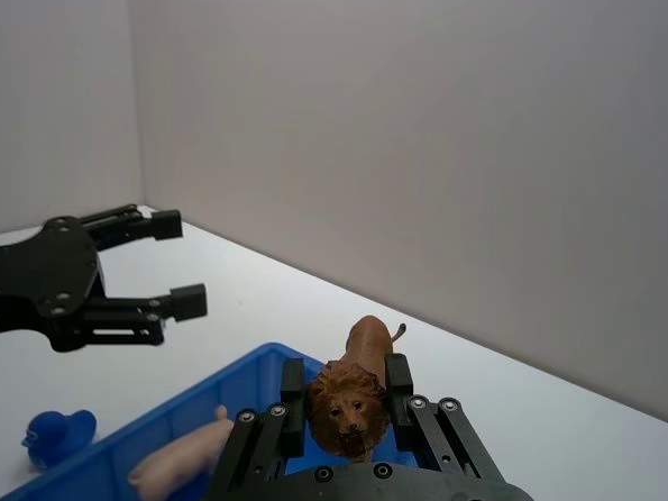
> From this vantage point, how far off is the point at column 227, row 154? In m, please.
0.729m
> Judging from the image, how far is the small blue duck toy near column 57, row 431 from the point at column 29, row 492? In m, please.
0.098m
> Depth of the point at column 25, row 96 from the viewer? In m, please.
0.691m
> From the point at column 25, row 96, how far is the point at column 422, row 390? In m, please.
0.734m
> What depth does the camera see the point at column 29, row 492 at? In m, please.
0.255m
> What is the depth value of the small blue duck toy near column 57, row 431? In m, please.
0.344m
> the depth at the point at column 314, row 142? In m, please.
0.617m
